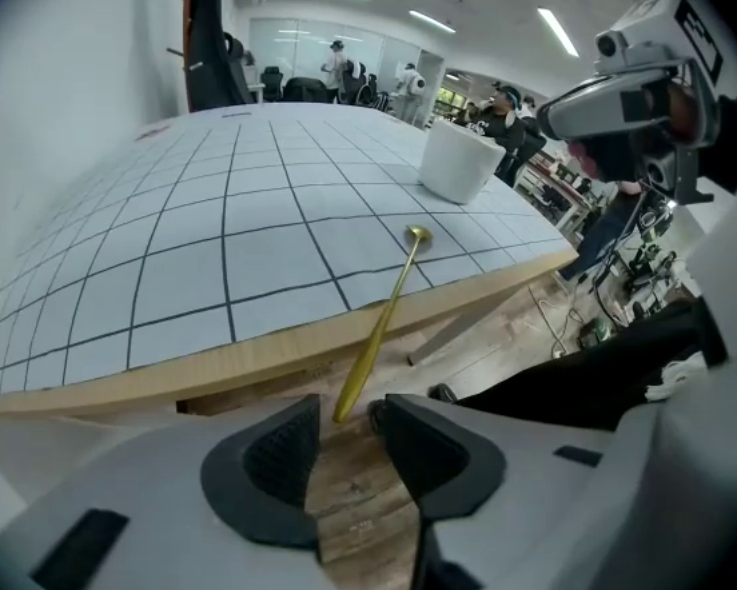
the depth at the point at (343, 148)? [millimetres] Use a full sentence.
The distance between the lens and the point at (343, 148) is 295 mm.

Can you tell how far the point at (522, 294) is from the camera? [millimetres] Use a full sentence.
The distance from the camera to the point at (522, 294) is 1456 mm.

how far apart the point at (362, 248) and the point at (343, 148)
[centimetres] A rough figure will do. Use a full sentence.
Going straight from the point at (362, 248) to the point at (343, 148) covers 25 cm.

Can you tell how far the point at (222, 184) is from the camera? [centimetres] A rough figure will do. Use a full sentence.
Seen from the camera, the point at (222, 184) lies at a depth of 17 cm.

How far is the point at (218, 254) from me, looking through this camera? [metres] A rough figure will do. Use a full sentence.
The distance between the lens and the point at (218, 254) is 0.12 m.

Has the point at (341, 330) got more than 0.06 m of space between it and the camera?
yes

